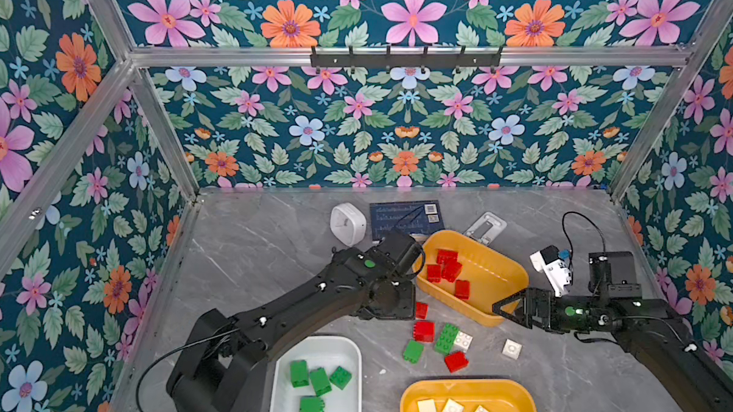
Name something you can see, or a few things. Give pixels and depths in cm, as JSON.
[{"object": "green lego brick", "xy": [341, 377], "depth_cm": 87.8}, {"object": "large green lego plate", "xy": [450, 333], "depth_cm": 94.2}, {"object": "red lego brick", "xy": [456, 361], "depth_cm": 91.1}, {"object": "green small lego brick", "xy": [413, 351], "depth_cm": 92.8}, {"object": "white flat lego plate", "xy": [512, 349], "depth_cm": 92.6}]
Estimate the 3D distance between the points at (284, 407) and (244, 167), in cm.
64.5
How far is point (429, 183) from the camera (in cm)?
124.0
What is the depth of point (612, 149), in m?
1.164
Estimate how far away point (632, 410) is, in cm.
85.8
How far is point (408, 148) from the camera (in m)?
1.156
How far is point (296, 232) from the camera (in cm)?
113.3
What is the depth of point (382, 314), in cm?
75.4
